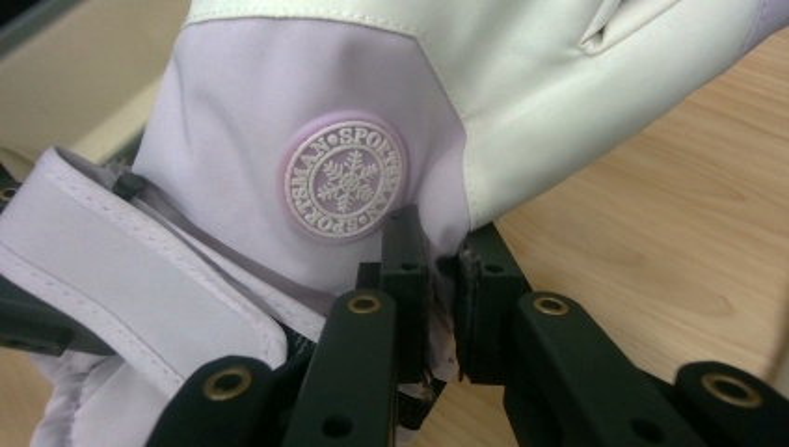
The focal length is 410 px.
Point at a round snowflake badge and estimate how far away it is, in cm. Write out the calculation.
Location: (347, 166)
Opposite edges: (285, 180), (402, 180)
Apparent span = 402 - 285 = 117 px
Physical span ≈ 2.6 cm
Depth = focal length * physical span / apparent span = 410 * 2.6 / 117 = 9.1 cm
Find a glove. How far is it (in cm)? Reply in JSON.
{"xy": [347, 110], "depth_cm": 8.2}
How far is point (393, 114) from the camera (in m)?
0.085
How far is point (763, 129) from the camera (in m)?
0.232
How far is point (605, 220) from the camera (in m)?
0.225
